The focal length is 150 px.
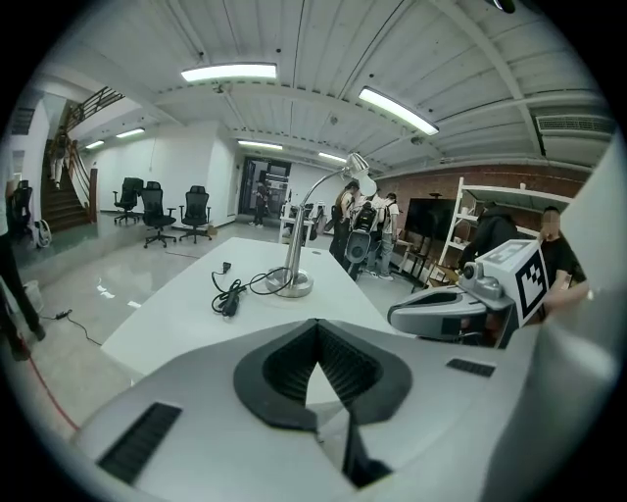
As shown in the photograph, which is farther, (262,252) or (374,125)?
(374,125)

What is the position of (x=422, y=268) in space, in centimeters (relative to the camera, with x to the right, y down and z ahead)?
(194.2, 33.5, 227.0)

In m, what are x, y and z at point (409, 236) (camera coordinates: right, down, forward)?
(2.018, -0.268, 2.804)

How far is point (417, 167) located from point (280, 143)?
344.0cm

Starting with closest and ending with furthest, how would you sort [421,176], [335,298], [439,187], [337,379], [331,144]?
1. [337,379]
2. [335,298]
3. [439,187]
4. [421,176]
5. [331,144]

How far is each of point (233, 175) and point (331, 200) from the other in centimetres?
318.6

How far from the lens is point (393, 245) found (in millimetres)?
2551

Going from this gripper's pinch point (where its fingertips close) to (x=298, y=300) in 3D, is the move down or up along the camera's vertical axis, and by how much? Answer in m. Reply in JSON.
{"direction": "down", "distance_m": 0.081}

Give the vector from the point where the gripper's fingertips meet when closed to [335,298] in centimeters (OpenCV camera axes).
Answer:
(5.5, 8.9, 30.1)

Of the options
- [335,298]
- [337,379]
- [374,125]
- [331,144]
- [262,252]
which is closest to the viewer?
[337,379]

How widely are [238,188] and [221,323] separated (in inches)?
208.15

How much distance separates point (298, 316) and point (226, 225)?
4721 mm

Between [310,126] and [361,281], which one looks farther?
[310,126]

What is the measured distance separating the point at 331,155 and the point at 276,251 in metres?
3.845

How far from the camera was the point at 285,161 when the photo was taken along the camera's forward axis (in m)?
4.299

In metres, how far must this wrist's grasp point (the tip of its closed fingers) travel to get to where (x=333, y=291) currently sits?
0.350

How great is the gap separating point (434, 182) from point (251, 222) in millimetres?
5186

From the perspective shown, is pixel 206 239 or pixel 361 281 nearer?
pixel 361 281

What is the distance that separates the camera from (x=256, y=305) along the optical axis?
1.054 feet

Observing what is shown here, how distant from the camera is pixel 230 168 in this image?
3.618 metres

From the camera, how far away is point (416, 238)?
2611 millimetres

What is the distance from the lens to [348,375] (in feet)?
0.233

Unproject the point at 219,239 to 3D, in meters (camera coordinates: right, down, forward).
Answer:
(-2.035, -0.210, 2.880)

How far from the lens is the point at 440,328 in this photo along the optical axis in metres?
0.110

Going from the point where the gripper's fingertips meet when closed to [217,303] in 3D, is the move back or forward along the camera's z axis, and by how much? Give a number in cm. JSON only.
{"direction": "forward", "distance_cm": 17.9}

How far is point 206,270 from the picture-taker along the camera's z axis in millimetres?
408

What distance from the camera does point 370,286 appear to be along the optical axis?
2161 mm
